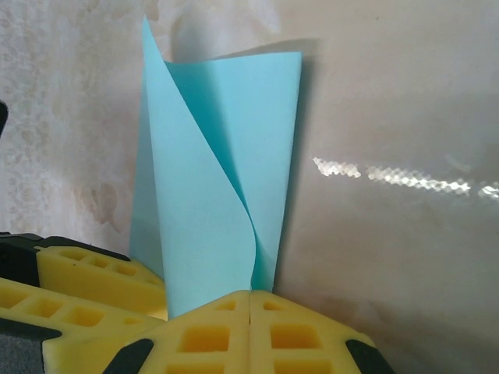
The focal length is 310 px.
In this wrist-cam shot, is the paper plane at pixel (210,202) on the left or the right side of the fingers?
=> Left
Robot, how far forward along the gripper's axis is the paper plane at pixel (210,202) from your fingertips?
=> 0.8 inches
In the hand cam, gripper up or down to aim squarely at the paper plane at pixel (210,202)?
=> Up
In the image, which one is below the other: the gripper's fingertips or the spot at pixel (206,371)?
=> The spot at pixel (206,371)
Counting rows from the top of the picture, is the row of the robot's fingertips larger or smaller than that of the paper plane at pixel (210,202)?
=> Larger
